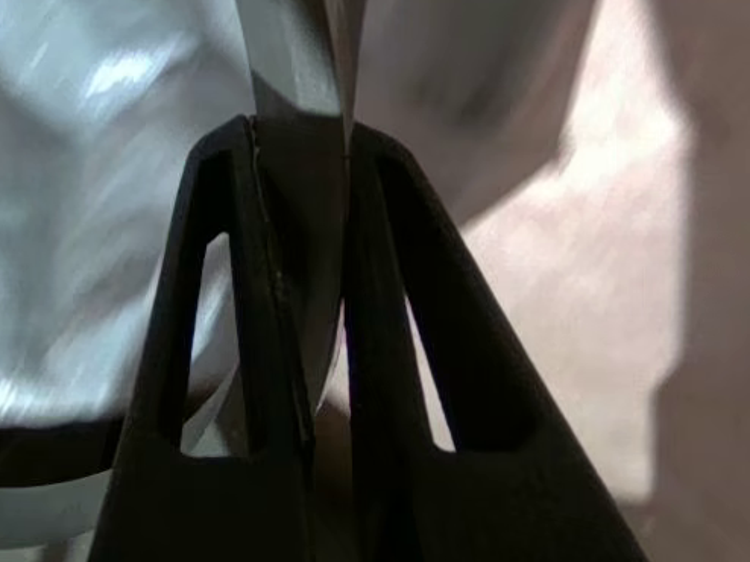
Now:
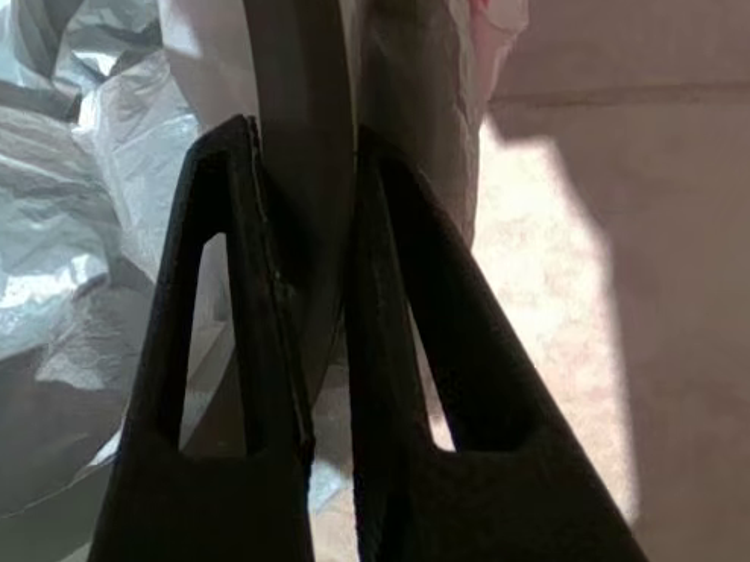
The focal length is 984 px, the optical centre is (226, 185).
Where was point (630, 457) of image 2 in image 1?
[680, 302]
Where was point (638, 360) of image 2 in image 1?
[701, 208]
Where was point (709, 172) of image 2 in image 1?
out of view
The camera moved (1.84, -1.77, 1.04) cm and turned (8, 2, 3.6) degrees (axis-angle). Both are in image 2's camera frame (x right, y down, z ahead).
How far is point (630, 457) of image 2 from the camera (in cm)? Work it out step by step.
Same point in image 1: (680, 302)
Lens distortion: small
With the camera's turn undone = (680, 302) rotated by (-8, -2, -3.6) degrees = (660, 413)
Disparity in y = 413 - 457 = -44 px
Pixels from centre = 413 - 185 = 228 px
Depth = (focal length * move down - pixels from centre * move ahead) / disparity = (984 * (-1.77) - 228 * 1.04) / (-44) = (-1741.68 - 237.12) / (-44) = -1978.8 / (-44) = 45.0 cm
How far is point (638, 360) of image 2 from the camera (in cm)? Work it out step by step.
Same point in image 1: (701, 208)
Lens distortion: small
With the camera's turn undone = (701, 208) rotated by (-8, -2, -3.6) degrees = (669, 316)
Disparity in y = 316 - 360 = -44 px
Pixels from centre = 316 - 185 = 131 px
Depth = (focal length * move down - pixels from centre * move ahead) / disparity = (984 * (-1.77) - 131 * 1.04) / (-44) = (-1741.68 - 136.24) / (-44) = -1877.92 / (-44) = 42.7 cm
